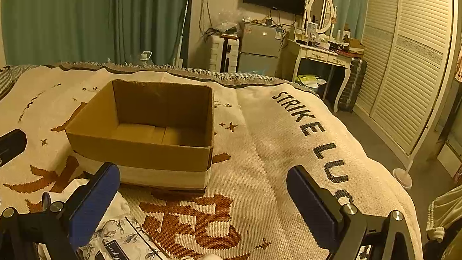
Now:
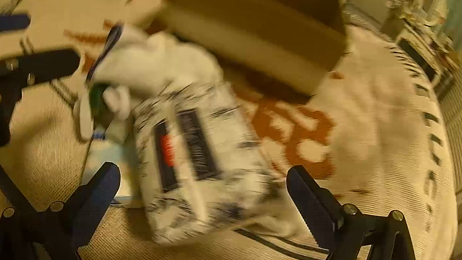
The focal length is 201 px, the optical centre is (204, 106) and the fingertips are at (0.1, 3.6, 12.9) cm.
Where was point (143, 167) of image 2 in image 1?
out of view
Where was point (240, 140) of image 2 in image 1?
[146, 253]
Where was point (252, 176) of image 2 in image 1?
out of view
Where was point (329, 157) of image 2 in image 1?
[232, 229]
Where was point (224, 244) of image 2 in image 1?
out of view
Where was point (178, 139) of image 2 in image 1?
out of view
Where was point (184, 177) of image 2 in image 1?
out of view
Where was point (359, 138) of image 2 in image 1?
[255, 203]
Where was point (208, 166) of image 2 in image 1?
out of view
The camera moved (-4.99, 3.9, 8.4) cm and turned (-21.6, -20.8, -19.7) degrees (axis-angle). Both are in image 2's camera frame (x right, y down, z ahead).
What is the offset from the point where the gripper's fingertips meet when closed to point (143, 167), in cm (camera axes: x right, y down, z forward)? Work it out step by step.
In image 1: out of view, so can't triangulate
Estimated depth ≈ 12.9 cm
Right of the camera ≈ -4.2 cm
Down from the camera ≈ 4.2 cm
Offset = (right, down, depth) - fingertips = (-4.2, 4.2, 12.9) - (0.1, 3.6, 12.9) = (-4.3, 0.6, 0.0) cm
Between the fingers? maybe
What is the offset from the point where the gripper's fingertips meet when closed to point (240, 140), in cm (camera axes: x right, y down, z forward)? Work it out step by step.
In image 1: (146, 253)
Lens distortion: too large to triangulate
Estimated depth ≈ 12.6 cm
Right of the camera = (x - centre x) * depth / focal length = (240 - 204) * 12.6 / 201 = 2.3 cm
Down from the camera = (y - centre y) * depth / focal length = (140 - 106) * 12.6 / 201 = 2.1 cm
Offset = (right, down, depth) - fingertips = (2.3, 2.1, 12.6) - (0.1, 3.6, 12.9) = (2.2, -1.5, -0.3) cm
Between the fingers? maybe
